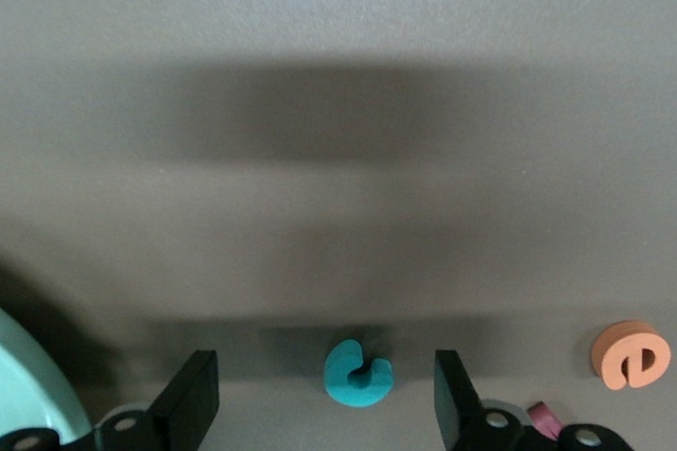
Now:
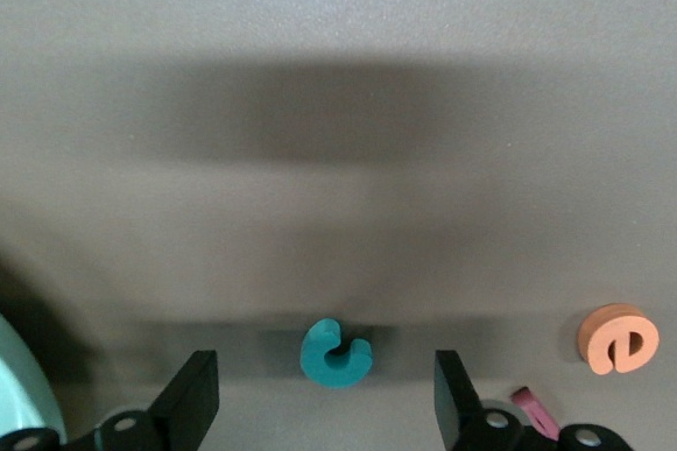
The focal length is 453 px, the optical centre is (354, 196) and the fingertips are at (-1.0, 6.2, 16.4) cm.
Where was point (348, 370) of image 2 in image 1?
[370, 389]
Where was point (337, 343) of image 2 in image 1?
[359, 363]
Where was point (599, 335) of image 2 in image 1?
[612, 352]
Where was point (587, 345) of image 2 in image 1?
[601, 362]
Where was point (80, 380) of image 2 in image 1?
[102, 381]
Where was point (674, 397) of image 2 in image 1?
out of view
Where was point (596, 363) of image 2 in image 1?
[609, 378]
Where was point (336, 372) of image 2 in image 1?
[358, 391]
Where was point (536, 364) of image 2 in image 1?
[550, 378]
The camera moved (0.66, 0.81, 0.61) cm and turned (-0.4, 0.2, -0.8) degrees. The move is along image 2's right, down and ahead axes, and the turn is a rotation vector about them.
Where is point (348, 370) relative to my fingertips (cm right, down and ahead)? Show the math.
Match in image 1: (370, 389)
Lens distortion: small
Without the rotation = (370, 389) rotated by (0.4, -0.2, 0.8) degrees = (366, 385)
Shift in x = 366 − 348 = 18 px
Pixels from centre = 366 − 354 = 12 px
Depth = (focal length × move right − pixels from centre × move ahead) / shift = (453 × 0.66 − 12 × 0.61) / 18 = (298.98 − 7.32) / 18 = 291.66 / 18 = 16.2 cm
Right of the camera = (x − centre x) × depth / focal length = (348 − 354) × 16.2 / 453 = -0.2 cm
Down from the camera = (y − centre y) × depth / focal length = (370 − 196) × 16.2 / 453 = 6.2 cm
From the fingertips = (right, down, depth) − fingertips = (-0.2, 6.2, 16.2) − (-1.0, 6.2, 16.4) = (0.8, 0.0, -0.2) cm
Between the fingers? yes
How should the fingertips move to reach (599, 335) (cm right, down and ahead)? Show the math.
Match in image 1: (612, 352)
Lens distortion: small
Without the rotation = (612, 352) rotated by (0.4, -0.2, 0.8) degrees = (607, 352)
Shift in y = 352 − 335 = 17 px
Pixels from centre = 352 − 196 = 156 px
Depth = (focal length × move down − pixels from centre × move ahead) / shift = (453 × 0.81 − 156 × 0.61) / 17 = (366.93 − 95.16) / 17 = 271.77 / 17 = 16.0 cm
Right of the camera ≈ 8.8 cm
Down from the camera ≈ 5.0 cm
From the fingertips = (right, down, depth) − fingertips = (8.8, 5.0, 16.0) − (-1.0, 6.2, 16.4) = (9.8, -1.2, -0.4) cm
Between the fingers? no
